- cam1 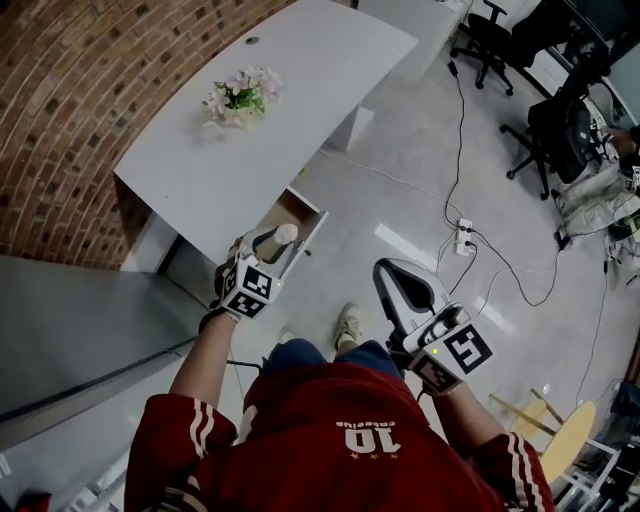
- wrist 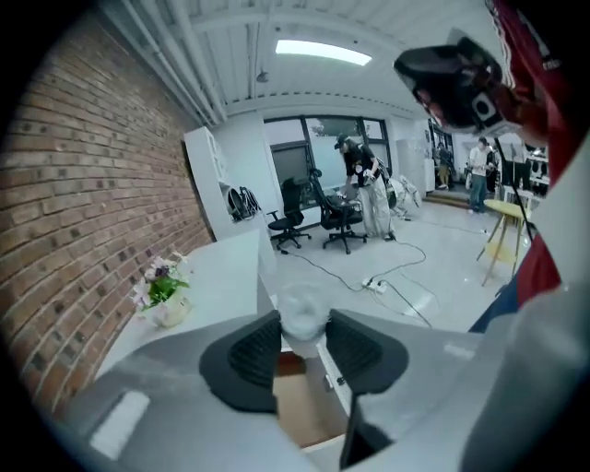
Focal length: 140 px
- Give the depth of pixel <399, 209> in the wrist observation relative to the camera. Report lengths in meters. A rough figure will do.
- 2.6 meters.
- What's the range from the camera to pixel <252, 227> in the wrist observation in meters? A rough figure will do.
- 1.6 meters.
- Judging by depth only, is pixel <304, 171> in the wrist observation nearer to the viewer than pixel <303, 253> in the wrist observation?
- No.
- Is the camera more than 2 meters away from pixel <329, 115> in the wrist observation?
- Yes.
